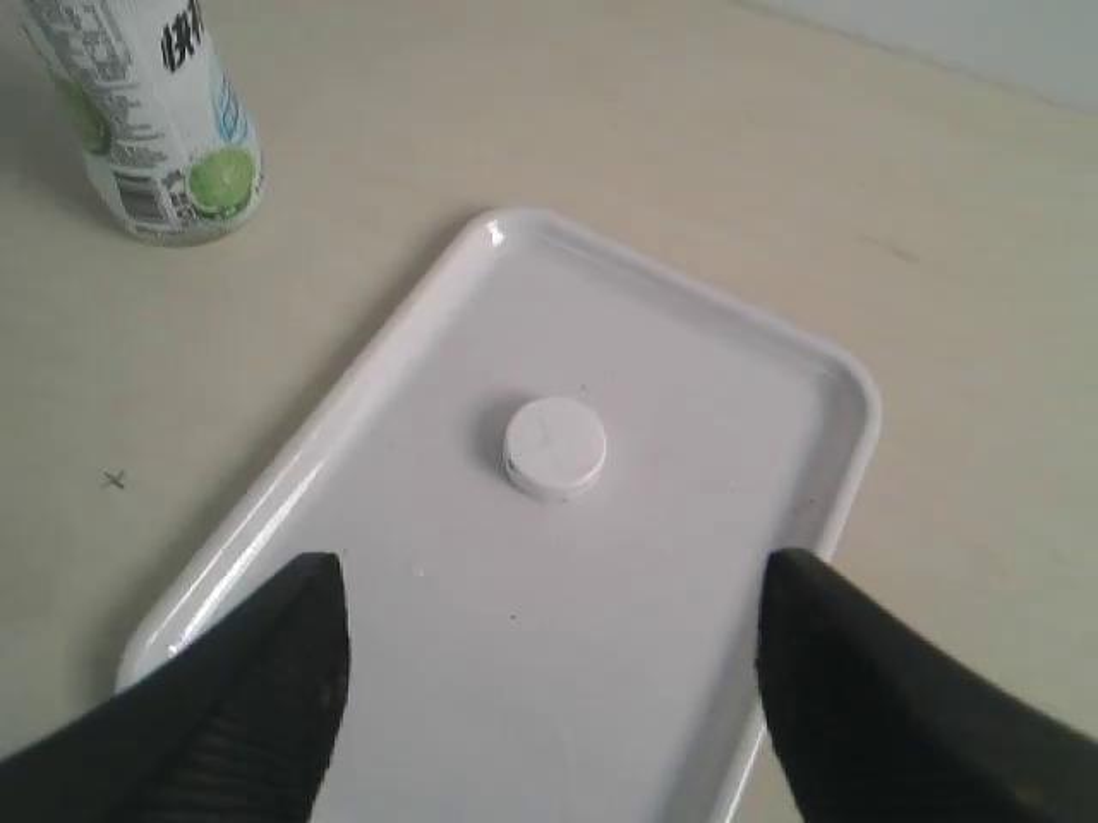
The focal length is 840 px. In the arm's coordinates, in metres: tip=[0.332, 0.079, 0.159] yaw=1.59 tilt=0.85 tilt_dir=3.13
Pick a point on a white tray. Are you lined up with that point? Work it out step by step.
White tray: at (551, 655)
Where the gripper would land if lowered straight down: (521, 744)
Error right in the picture ≈ 0.011 m
Error up in the picture ≈ 0.029 m
Picture right, in the arm's axes = (cos(yaw), sin(yaw)) = (cos(1.59), sin(1.59)) = (-0.019, 1.000)
Picture up, in the arm's axes = (-sin(yaw), cos(yaw)) = (-1.000, -0.019)
Move = error right * picture right + error up * picture up = 0.011 * (-0.019, 1.000) + 0.029 * (-1.000, -0.019) = (-0.029, 0.010) m
New position = tip + move = (0.332, 0.079) + (-0.029, 0.010) = (0.303, 0.089) m
Length of the move = sqrt((-0.029)^2 + 0.010^2) = 0.031 m
Lined up (within 0.02 m)? 0.031 >= 0.02, so no
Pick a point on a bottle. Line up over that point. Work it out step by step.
Bottle: at (168, 144)
Where the gripper would land if lowered straight down: (521, 744)
Error right in the picture ≈ -0.143 m
Error up in the picture ≈ 0.211 m
Picture right, in the arm's axes = (cos(yaw), sin(yaw)) = (cos(1.59), sin(1.59)) = (-0.019, 1.000)
Picture up, in the arm's axes = (-sin(yaw), cos(yaw)) = (-1.000, -0.019)
Move = error right * picture right + error up * picture up = -0.143 * (-0.019, 1.000) + 0.211 * (-1.000, -0.019) = (-0.208, -0.147) m
New position = tip + move = (0.332, 0.079) + (-0.208, -0.147) = (0.124, -0.068) m
Length of the move = sqrt((-0.208)^2 + (-0.147)^2) = 0.255 m
Already lined up (within 0.02 m)? 0.255 >= 0.02, so no
